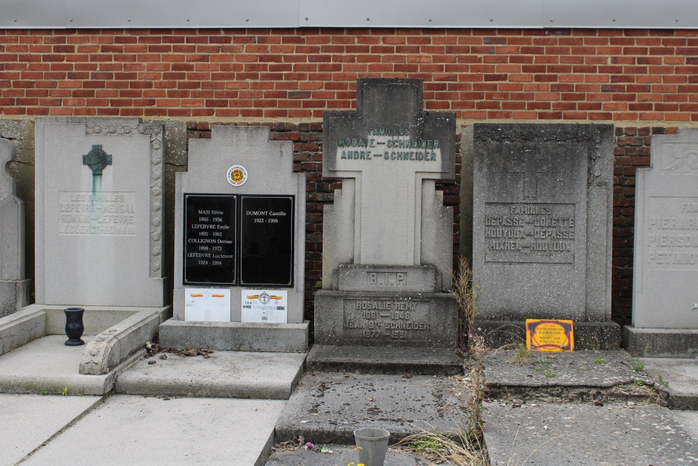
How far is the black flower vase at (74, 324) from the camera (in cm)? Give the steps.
Endpoints: (74, 307), (74, 345)
Actual size ~ 33.6 cm
Size in the image = 345 - 307 = 38 px
Focal length ~ 640 px
Depth = focal length * actual size / size in the image = 640 * 33.6 / 38 = 565.9 cm
